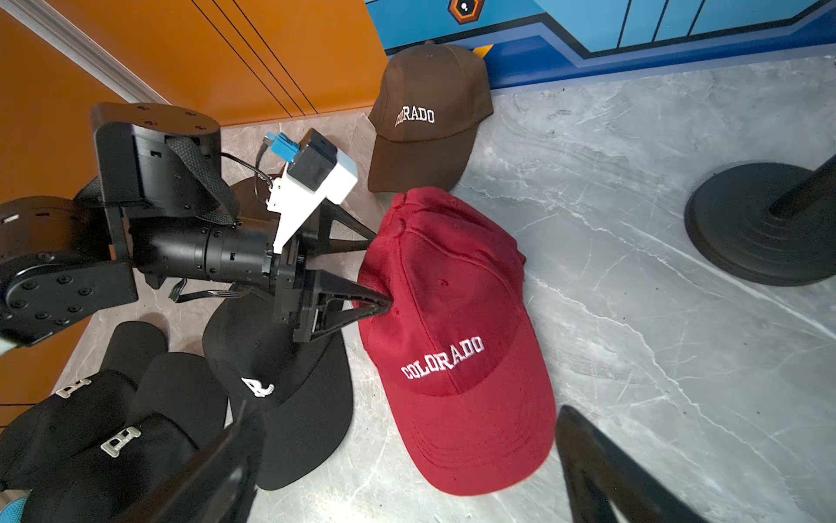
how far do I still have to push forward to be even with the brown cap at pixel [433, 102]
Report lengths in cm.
37.6

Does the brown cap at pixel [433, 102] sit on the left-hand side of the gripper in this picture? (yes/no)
no

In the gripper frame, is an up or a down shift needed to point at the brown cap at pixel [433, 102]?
up

